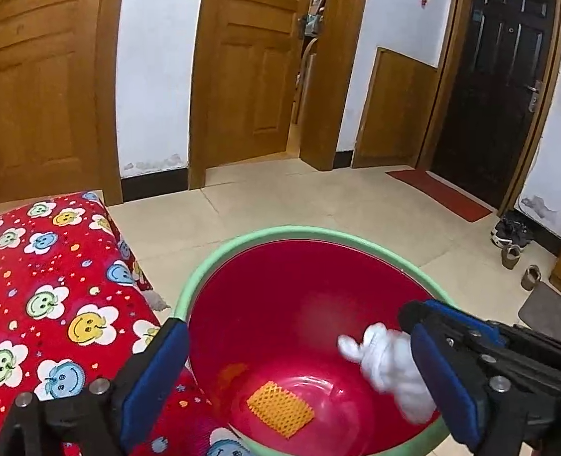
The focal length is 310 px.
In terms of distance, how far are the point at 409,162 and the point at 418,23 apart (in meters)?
1.195

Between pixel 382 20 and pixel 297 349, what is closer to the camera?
pixel 297 349

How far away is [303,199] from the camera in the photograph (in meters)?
1.629

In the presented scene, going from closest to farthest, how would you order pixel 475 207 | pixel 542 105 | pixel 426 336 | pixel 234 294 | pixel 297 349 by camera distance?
pixel 426 336 < pixel 234 294 < pixel 297 349 < pixel 542 105 < pixel 475 207

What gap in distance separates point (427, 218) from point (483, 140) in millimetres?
993

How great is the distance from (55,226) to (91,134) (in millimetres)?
1357

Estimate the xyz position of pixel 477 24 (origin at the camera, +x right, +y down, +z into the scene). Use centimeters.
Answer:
(153.0, -166.7, 166.8)

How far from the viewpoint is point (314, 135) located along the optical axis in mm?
2022

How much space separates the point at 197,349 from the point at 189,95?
4.372 ft

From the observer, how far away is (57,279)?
0.642ft

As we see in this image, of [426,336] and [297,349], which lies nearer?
[426,336]

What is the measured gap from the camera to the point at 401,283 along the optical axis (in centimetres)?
29.8

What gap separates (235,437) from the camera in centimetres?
13.0

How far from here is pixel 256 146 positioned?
203.1 centimetres

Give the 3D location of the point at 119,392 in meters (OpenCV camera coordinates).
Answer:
(-0.046, 0.046, 0.068)

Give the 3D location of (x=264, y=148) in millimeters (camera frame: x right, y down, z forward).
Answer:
(-113, -552, 2086)

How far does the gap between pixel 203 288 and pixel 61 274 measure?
12.6 cm

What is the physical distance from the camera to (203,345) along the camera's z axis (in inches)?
10.17

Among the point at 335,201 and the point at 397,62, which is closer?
the point at 335,201

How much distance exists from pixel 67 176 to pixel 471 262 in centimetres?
213.6

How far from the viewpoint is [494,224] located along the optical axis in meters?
1.725

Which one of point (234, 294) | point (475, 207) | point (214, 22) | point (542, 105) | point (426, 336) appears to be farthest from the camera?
point (475, 207)

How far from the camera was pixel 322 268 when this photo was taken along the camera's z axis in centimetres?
33.4
